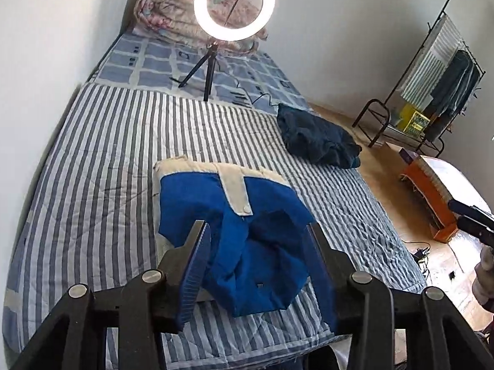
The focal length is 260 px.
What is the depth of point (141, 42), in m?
1.111
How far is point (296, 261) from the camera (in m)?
0.416
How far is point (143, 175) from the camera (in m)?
0.515
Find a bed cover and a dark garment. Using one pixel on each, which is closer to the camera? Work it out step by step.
Bed cover: pixel (88, 230), depth: about 36.8 cm
Dark garment: pixel (310, 138), depth: about 84.4 cm
Depths: 36.8 < 84.4
Closer to the camera: bed cover
